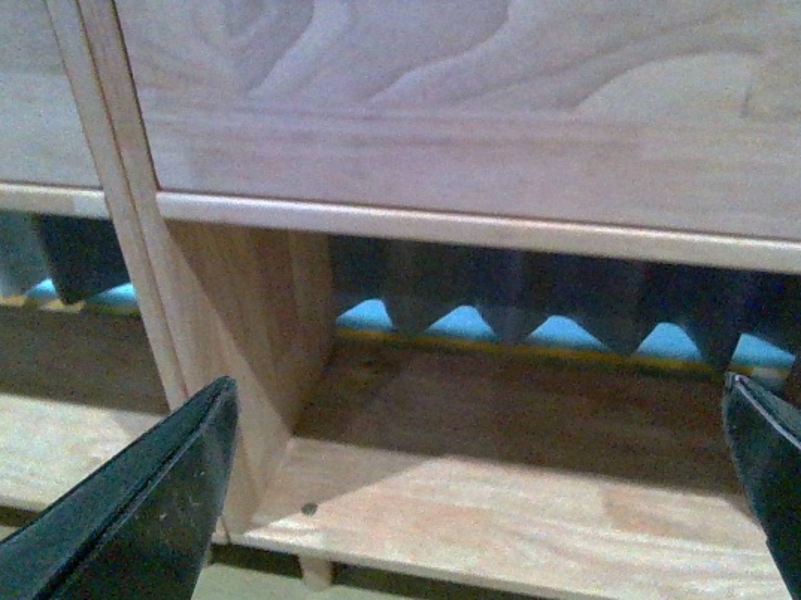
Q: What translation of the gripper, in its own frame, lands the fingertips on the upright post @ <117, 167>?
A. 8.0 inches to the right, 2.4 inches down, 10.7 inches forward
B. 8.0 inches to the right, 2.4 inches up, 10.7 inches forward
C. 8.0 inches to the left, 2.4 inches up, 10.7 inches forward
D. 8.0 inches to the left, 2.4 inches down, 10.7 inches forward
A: D.
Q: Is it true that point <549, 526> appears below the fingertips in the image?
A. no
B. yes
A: B.
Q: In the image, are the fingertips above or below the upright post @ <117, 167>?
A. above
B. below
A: B.
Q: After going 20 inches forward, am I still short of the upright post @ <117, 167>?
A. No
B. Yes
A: A.
